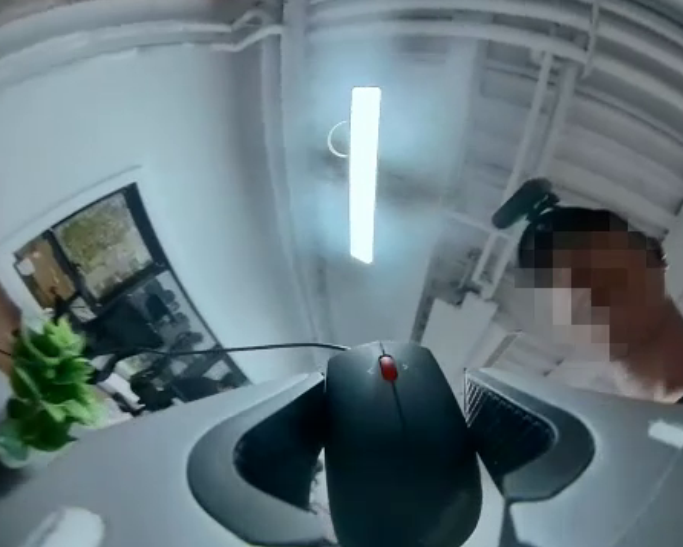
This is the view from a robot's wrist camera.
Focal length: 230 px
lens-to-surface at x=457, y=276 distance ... 1.98 m.
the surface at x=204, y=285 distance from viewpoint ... 2.60 m.
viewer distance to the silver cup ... Not found.
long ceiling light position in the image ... x=363, y=169
